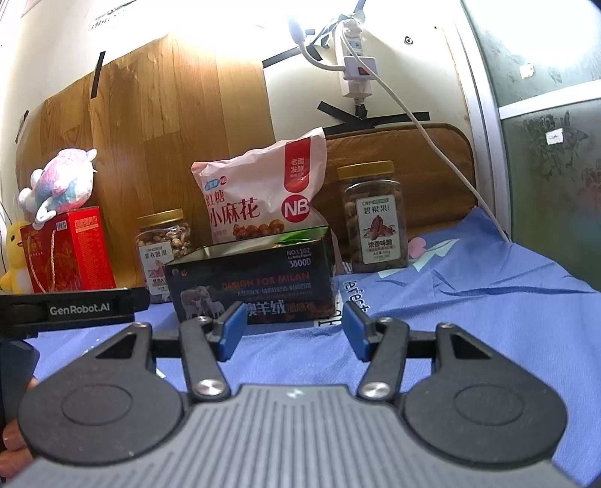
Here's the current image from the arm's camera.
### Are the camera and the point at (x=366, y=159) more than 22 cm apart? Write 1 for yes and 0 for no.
1

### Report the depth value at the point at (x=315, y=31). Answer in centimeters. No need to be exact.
45 cm.

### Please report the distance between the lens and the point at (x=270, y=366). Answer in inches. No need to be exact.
9 in.

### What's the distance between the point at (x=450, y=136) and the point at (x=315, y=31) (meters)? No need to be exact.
0.34 m.

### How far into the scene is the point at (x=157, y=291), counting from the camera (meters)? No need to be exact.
0.44 m.

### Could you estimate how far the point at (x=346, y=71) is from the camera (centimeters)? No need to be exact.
40 cm.

